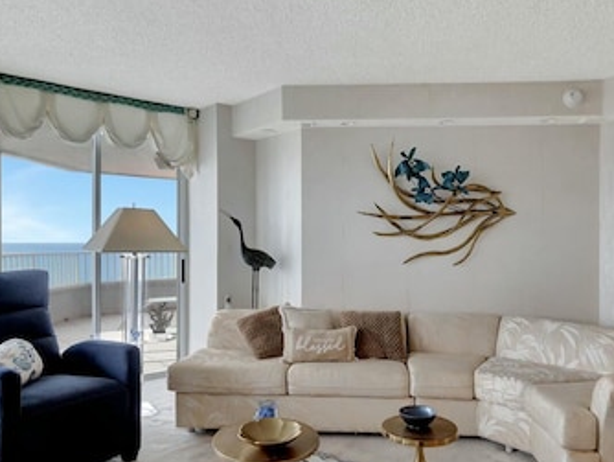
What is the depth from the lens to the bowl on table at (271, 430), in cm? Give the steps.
Edges: (238, 434), (302, 429)
True span across the line of sight ≈ 23.0 cm
Span in pixels = sqrt((302 - 238)^2 + (434 - 429)^2) = 64 px
Focal length ≈ 500 px
Depth = focal length * true span / span in pixels = 500 * 23.0 / 64 = 179.7 cm
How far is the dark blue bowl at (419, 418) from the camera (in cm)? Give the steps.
Edges: (399, 415), (436, 415)
True span across the line of sight ≈ 14.3 cm
Span in pixels = 436 - 399 = 37 px
Depth = focal length * true span / span in pixels = 500 * 14.3 / 37 = 193.2 cm
